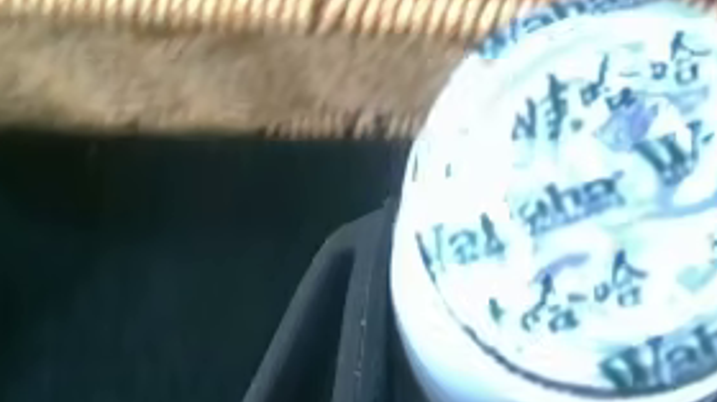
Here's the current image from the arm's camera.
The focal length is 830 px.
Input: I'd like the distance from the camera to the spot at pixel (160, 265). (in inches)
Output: The camera is 8.4 inches from the spot at pixel (160, 265).
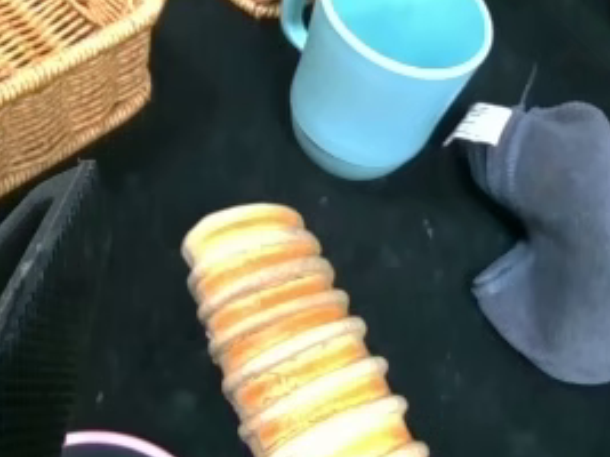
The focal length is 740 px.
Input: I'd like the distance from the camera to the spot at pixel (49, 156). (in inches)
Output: The camera is 13.4 inches from the spot at pixel (49, 156).
